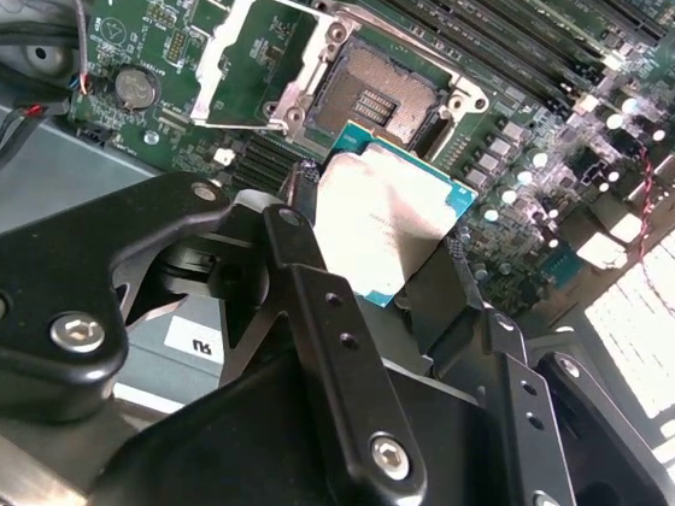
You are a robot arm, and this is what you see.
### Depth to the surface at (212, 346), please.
203 mm

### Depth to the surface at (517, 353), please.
114 mm

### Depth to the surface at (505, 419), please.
85 mm

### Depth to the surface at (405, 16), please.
223 mm

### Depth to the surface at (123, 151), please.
268 mm

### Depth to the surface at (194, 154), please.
269 mm

